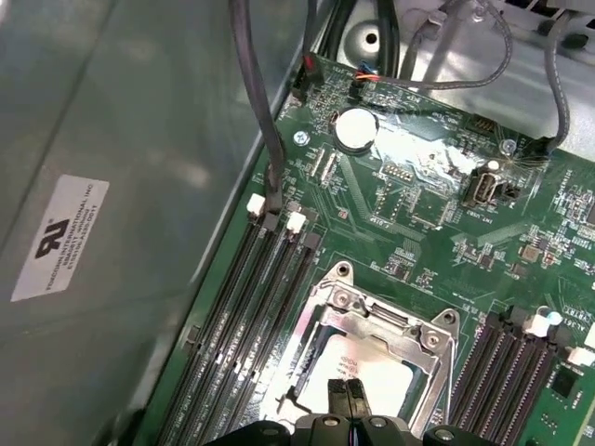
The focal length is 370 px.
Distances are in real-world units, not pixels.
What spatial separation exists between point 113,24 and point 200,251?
117 millimetres

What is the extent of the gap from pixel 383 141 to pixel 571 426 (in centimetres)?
14.3

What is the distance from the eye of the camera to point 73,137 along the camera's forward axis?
7.5 centimetres

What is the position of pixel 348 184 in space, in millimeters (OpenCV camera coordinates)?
(25, -21, 185)

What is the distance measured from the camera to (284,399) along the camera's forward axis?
17.8 cm

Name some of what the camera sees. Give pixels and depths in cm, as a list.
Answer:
- cpu cover [367, 321]: 17.5 cm

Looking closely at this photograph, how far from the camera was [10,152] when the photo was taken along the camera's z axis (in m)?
0.06

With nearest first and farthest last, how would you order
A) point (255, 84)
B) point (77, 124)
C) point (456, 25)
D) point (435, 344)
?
point (77, 124) < point (255, 84) < point (435, 344) < point (456, 25)

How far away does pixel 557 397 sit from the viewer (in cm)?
15.6

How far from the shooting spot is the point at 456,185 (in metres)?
0.18

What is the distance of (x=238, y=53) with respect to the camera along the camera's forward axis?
0.336 ft

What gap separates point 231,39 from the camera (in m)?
0.12

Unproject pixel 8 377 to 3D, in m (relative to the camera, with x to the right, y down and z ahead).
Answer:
(-0.069, 0.036, 0.088)

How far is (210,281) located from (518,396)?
156 mm

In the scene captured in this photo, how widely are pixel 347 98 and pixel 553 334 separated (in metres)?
0.14

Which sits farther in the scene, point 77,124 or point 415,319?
point 415,319

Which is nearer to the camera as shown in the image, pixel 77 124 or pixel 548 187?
pixel 77 124

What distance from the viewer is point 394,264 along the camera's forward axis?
181mm
